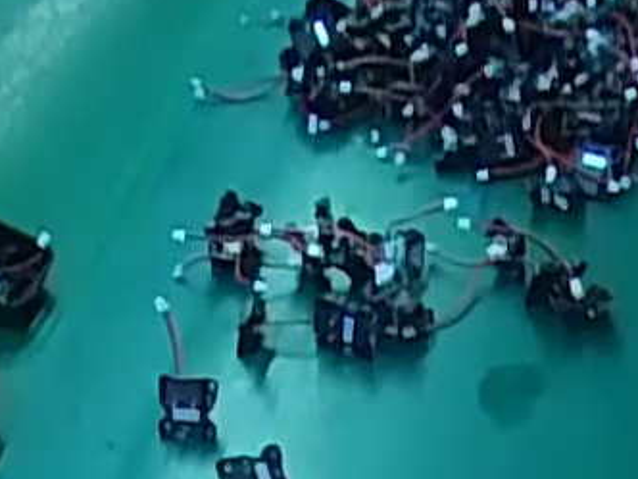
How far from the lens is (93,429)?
0.488 meters

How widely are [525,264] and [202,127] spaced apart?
0.240 meters

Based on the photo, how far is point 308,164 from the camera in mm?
660

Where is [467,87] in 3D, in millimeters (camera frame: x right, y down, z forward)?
(71, -73, 625)

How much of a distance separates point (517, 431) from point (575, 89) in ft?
0.660

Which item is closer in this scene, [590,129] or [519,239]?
[519,239]

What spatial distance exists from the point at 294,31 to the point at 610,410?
0.313m

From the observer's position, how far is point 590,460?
0.457 m

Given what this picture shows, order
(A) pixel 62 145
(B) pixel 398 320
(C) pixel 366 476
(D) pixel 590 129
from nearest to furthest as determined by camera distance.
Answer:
(C) pixel 366 476
(B) pixel 398 320
(D) pixel 590 129
(A) pixel 62 145

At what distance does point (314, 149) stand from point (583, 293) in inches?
7.59

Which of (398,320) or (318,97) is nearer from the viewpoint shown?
(398,320)

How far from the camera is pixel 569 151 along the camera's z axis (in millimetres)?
580

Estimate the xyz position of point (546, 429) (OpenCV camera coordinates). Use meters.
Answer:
(0.083, 0.069, 0.468)

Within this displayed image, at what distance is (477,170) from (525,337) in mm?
116

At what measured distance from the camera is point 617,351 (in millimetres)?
489

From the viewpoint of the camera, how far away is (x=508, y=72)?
61.6cm

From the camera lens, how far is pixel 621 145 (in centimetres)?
58.7

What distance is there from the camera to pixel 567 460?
45.7 cm

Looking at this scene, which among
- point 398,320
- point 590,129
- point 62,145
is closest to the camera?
point 398,320

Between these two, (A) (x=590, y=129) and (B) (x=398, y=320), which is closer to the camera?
(B) (x=398, y=320)

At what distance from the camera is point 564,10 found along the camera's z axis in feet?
2.092

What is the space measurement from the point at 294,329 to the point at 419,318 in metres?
0.049

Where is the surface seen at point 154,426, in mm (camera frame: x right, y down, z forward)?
(-60, 68, 470)
